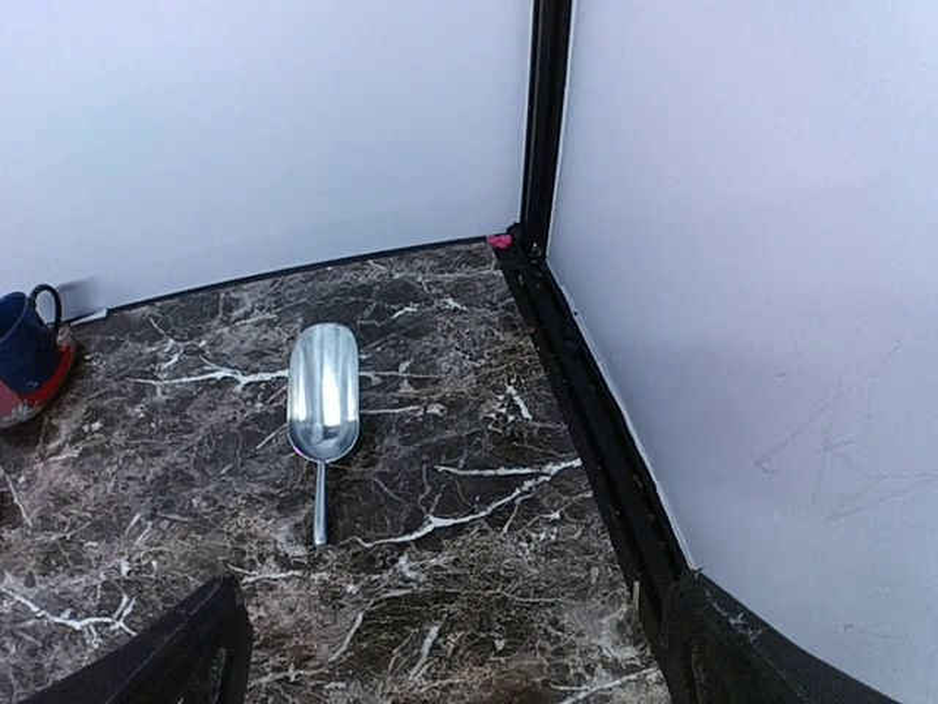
How far do I need to slide sideways to line up with the metal scoop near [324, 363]? [centimetres] Return JSON. Count right as positive. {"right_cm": -10.5}
Question for the scene: gripper goes 10 cm ahead in its facing direction — is the metal scoop still beyond it? Return JSON. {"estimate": true}
